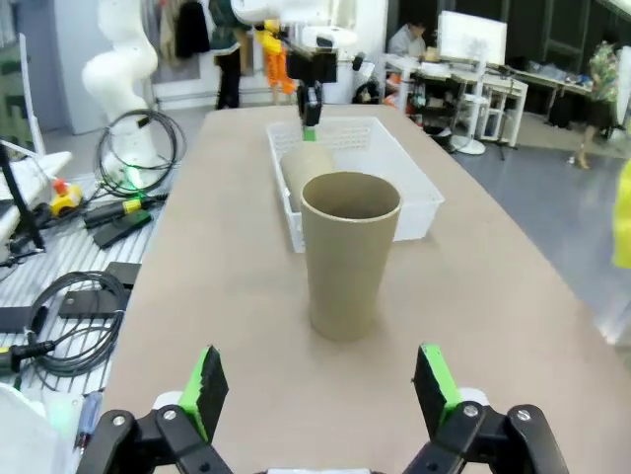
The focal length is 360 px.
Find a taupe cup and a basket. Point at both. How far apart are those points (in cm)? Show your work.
Taupe cup: at (340, 291), depth: about 31.2 cm
Basket: at (360, 142), depth: about 67.0 cm
Difference in the image plane: about 25.1 cm
Depth difference = 67.0 - 31.2 = 35.8 cm
Straight-line distance = sqrt(difference in the image plane^2 + depth difference^2) = sqrt(25.1^2 + 35.8^2) = 43.7 cm
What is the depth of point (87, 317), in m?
0.542
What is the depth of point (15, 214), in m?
0.719
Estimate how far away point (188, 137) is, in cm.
303.8
